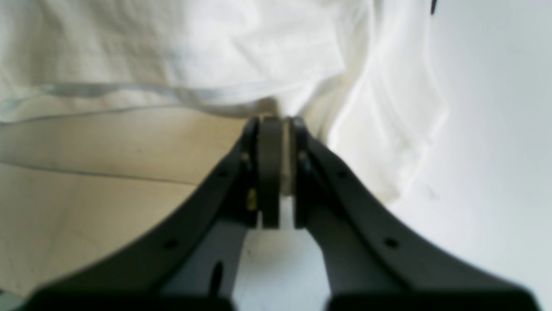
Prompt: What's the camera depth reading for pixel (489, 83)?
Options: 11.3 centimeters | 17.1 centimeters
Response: 11.3 centimeters

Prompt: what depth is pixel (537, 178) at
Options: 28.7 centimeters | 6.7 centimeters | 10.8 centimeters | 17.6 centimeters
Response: 10.8 centimeters

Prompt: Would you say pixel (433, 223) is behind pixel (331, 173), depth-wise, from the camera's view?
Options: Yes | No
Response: Yes

